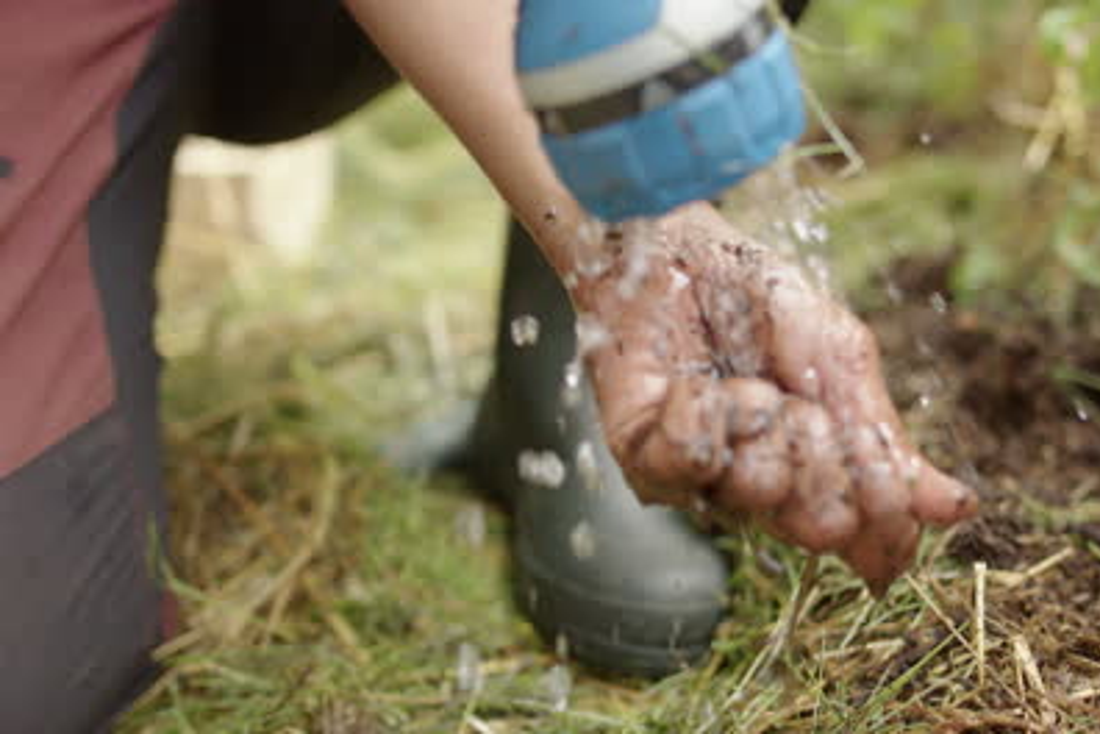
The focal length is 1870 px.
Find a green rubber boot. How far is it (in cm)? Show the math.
Position in the image: (573, 496)
Endpoints: (512, 229), (662, 674)
Size in pixels = sqrt((662 - 512)**2 + (674 - 229)**2) = 470 px
True size ~ 25.0 cm
Distance = focal length * true size / size in pixels = 1870 * 25.0 / 470 = 99.5 cm
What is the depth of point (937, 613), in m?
0.886
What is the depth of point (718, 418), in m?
0.735
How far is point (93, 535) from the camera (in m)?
0.910
